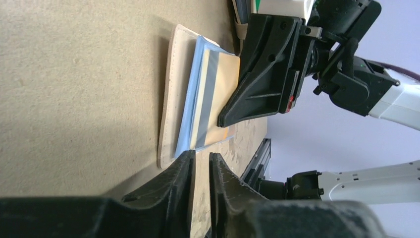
Work out which of the surface at x=286, y=175 and the gold-yellow credit card at x=223, y=94 is closer to the camera.
[A] the gold-yellow credit card at x=223, y=94
[B] the surface at x=286, y=175
A

How do the surface at x=354, y=42 and the surface at x=47, y=156 compare, which is closer to the camera?
[A] the surface at x=47, y=156
[B] the surface at x=354, y=42
A

The surface at x=391, y=110 and the surface at x=232, y=88: which of them is farther from the lens?
[A] the surface at x=232, y=88
[B] the surface at x=391, y=110
B

From the camera, how far is the surface at x=133, y=83?
[A] 13.1 cm
[B] 18.7 cm
[C] 6.4 cm
[D] 9.1 cm
A

Less than 19 cm from the camera: is that where the surface at x=184, y=202 is?
[A] No
[B] Yes
B

Tell me how far it is between the surface at x=354, y=42 and the gold-yellow credit card at x=223, y=94.
[A] 19.1 cm
[B] 9.8 cm
A

Now find how far the surface at x=232, y=88 is from the surface at x=286, y=175.
[A] 160.6 cm
[B] 65.9 cm
[C] 42.2 cm
[D] 102.9 cm
B

